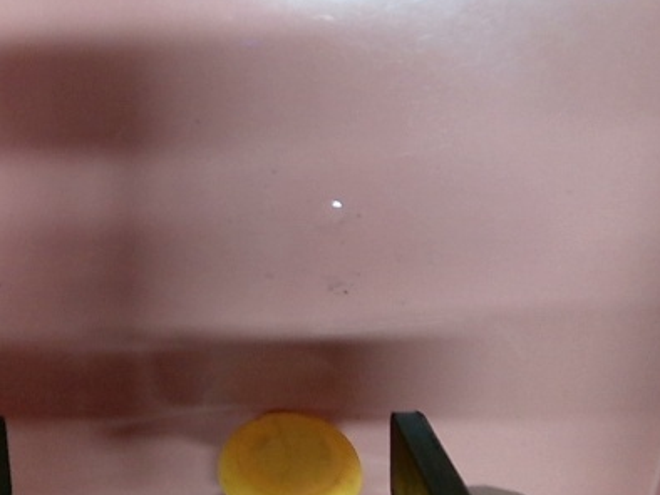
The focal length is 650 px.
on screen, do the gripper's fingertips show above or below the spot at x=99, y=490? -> above
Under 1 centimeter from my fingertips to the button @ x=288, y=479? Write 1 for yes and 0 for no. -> 0
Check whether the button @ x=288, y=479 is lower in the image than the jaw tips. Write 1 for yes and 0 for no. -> 1
